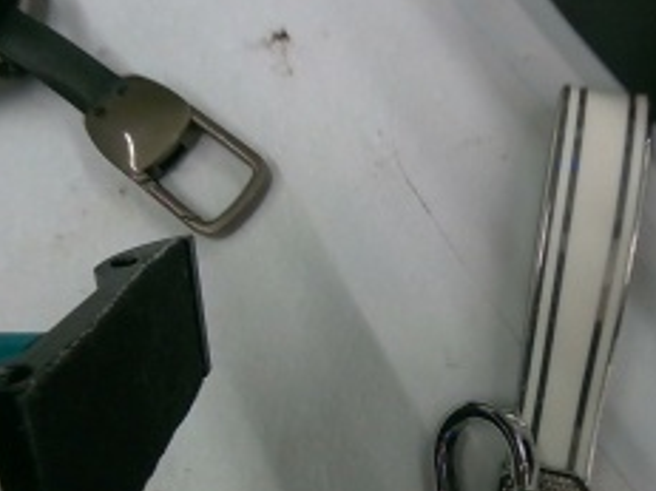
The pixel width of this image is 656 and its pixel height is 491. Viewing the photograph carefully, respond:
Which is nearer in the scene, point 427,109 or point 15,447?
point 15,447

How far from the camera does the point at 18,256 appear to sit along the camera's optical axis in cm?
14.7

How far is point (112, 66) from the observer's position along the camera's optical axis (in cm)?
15.5

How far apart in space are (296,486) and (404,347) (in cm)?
3.4

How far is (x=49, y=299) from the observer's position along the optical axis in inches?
5.61

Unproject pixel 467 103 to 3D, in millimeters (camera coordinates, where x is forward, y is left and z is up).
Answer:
(134, -31, 32)

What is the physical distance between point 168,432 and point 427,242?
0.06 metres

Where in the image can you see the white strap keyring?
(583, 282)

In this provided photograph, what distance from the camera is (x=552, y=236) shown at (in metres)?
0.11

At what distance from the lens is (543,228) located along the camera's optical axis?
108mm

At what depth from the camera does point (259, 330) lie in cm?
13.0

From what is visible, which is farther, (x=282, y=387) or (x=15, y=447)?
(x=282, y=387)

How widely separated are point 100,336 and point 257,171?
6.7 centimetres

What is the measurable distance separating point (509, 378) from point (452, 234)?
31 mm

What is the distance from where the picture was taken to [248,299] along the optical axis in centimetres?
13.3

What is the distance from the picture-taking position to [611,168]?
4.08 inches

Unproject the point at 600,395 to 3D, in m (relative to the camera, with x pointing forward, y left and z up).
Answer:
(0.106, -0.049, -0.027)

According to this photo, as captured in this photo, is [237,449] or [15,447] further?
[237,449]
